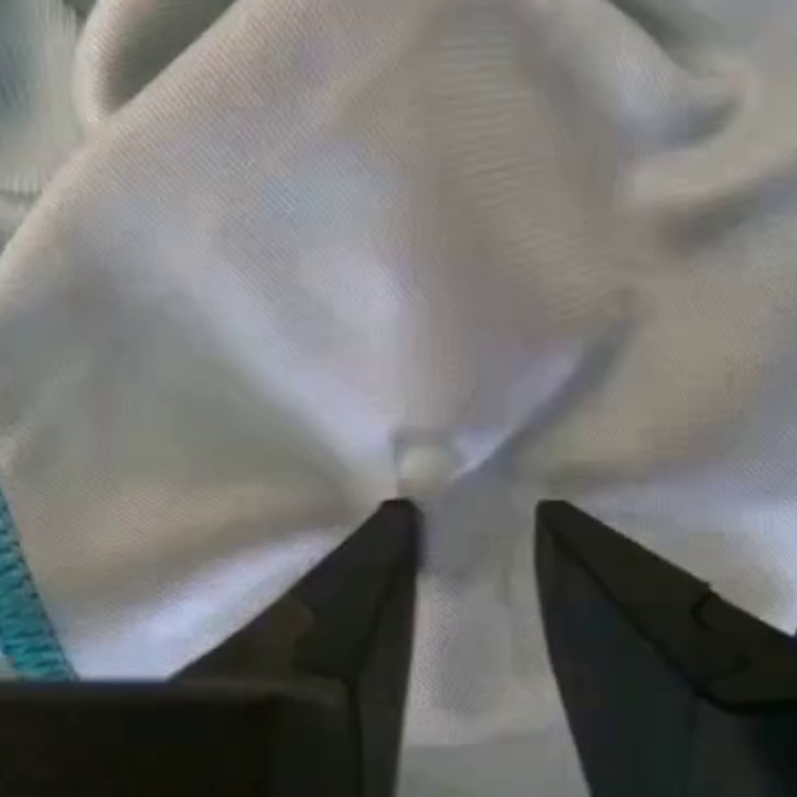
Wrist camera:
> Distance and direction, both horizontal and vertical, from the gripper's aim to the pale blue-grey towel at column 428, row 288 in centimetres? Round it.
Left 1 centimetre, then up 3 centimetres
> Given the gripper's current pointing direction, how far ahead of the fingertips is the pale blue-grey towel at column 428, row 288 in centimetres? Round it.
1 centimetre
